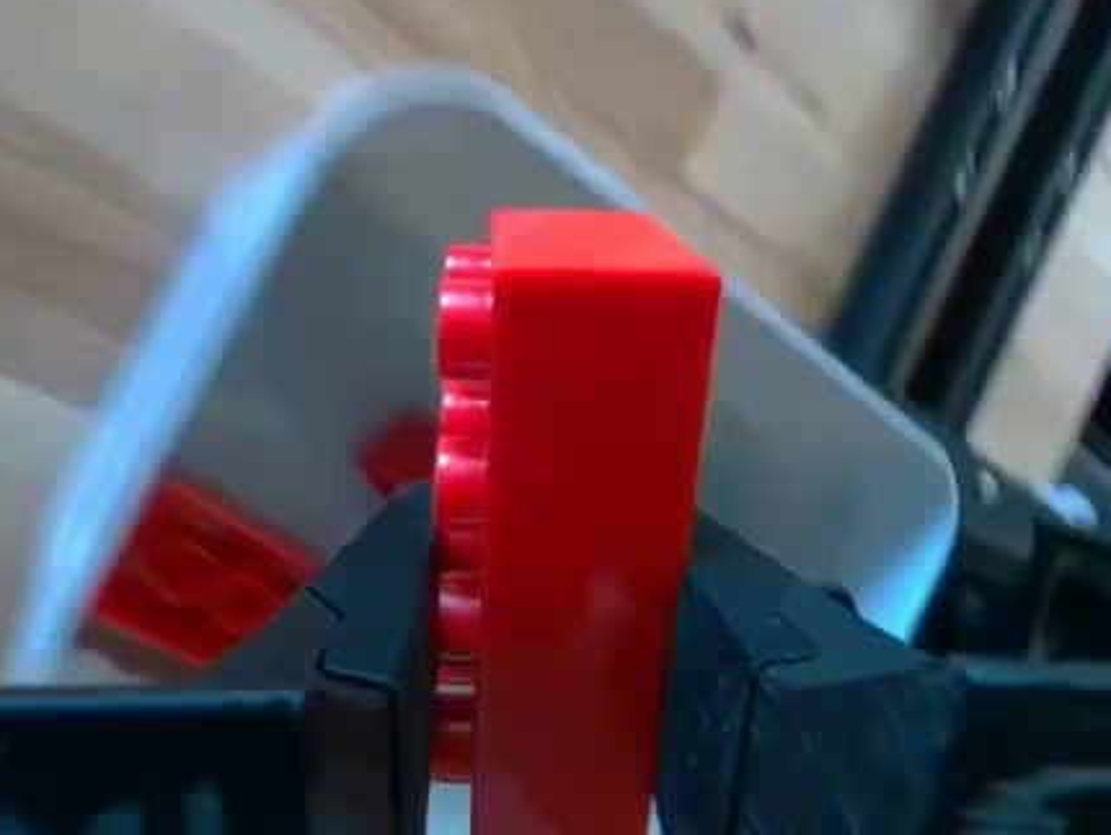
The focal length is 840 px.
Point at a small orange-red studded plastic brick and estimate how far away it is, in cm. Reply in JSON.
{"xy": [580, 303], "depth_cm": 7.0}
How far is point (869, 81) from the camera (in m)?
0.288
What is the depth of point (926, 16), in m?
0.294
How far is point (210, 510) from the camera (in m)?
0.187
